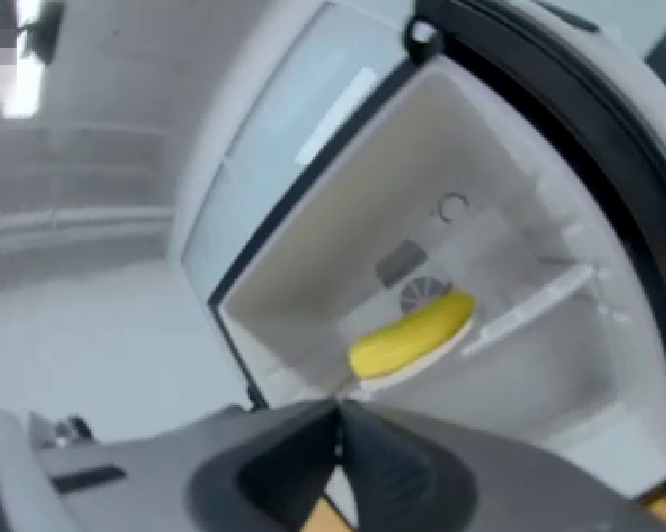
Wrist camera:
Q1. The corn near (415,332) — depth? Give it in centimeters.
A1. The depth is 23.2 centimeters.

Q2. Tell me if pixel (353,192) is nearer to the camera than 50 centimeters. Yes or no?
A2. Yes

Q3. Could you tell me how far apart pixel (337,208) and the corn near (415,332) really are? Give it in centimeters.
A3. Close to 15.3 centimeters.

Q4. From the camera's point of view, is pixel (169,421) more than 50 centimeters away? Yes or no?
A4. Yes

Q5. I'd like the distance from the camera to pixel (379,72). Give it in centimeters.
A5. Around 78.6 centimeters.

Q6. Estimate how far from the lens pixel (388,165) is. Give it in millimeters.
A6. 230 millimeters.

